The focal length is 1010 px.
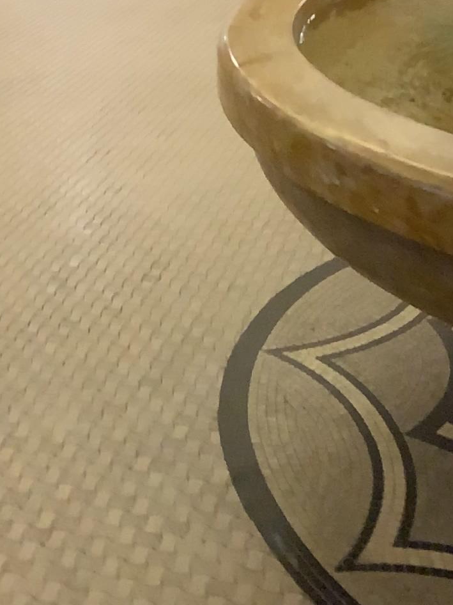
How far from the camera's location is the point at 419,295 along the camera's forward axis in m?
1.35

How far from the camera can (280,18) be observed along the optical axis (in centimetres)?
189

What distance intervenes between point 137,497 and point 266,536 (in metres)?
0.26

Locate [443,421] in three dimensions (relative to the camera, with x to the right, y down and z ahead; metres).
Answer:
(0.45, 0.24, 2.12)

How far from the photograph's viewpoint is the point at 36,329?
2.45 meters

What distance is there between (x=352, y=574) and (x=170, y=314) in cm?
96

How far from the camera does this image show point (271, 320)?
2.38 metres

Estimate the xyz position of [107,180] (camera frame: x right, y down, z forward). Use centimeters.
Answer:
(-39, -40, 329)

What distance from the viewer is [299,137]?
1352 millimetres

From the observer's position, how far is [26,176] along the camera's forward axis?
3334mm

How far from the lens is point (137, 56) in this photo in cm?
457

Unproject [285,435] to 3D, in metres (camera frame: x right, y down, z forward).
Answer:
(0.12, 0.27, 2.07)

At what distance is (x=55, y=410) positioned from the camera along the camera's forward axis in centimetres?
215

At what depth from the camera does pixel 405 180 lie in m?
1.21
